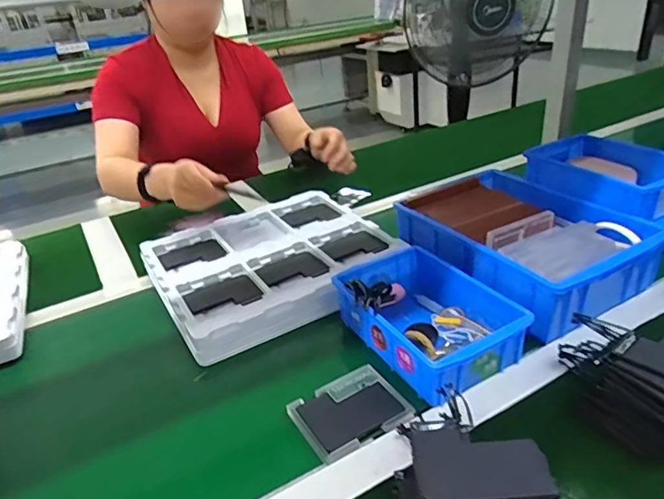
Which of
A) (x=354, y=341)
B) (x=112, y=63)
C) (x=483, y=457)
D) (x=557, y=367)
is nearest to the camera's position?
(x=483, y=457)

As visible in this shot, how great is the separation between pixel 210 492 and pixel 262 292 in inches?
9.25

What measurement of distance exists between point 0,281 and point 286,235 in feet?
1.367

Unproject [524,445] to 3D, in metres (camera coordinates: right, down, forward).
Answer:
(0.143, 0.146, 0.372)

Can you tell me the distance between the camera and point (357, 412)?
1.634 feet

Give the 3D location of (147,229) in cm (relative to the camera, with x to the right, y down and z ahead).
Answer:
(-33.9, -3.6, 92.7)

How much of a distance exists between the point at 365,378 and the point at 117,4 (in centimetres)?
87.6

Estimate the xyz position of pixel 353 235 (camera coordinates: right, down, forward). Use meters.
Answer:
(0.032, -0.022, 0.769)

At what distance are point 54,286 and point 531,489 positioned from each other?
698 millimetres

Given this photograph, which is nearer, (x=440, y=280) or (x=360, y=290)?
(x=360, y=290)

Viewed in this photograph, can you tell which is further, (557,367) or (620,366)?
(557,367)

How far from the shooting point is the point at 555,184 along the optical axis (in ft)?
2.421

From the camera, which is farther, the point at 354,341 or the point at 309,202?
the point at 309,202

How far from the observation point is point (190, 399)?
0.582 m

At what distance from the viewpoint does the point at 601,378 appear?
1.476 feet

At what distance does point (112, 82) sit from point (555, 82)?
0.924m

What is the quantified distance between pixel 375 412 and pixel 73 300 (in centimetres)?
47.8

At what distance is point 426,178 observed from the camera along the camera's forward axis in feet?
3.608

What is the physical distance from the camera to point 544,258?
0.584 m

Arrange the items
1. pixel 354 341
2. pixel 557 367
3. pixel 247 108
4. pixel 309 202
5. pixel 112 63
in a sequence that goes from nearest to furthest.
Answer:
pixel 557 367 → pixel 354 341 → pixel 309 202 → pixel 112 63 → pixel 247 108

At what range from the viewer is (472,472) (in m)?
0.354

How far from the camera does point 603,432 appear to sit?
0.446m

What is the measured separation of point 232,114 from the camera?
44.38 inches
